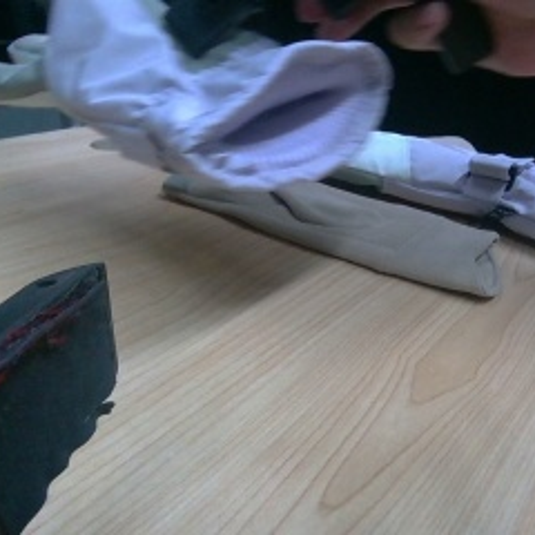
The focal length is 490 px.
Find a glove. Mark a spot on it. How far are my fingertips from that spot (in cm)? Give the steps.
Where the fingertips would meet: at (342, 300), depth ≈ 11.4 cm
Glove: at (250, 117), depth ≈ 19.1 cm
Forward = object depth − fingertip depth = 19.1 − 11.4 = 7.7 cm
Right of the fingertips ≈ -2.9 cm
Down from the fingertips ≈ -6.7 cm
Straight-line distance = √(forward² + right² + down²) = √(7.7² + (-2.9)² + (-6.7)²) = 10.6 cm
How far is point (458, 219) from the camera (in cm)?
34.8
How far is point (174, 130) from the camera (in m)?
0.184
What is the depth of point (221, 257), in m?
0.282
